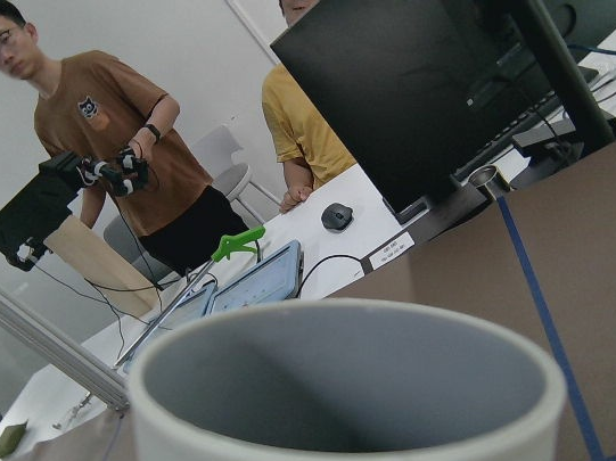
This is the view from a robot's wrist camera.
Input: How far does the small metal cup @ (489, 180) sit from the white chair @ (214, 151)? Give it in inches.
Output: 73.3
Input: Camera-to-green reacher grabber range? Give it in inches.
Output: 56.3
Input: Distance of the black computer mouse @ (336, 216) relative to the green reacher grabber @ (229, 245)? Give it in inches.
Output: 13.4
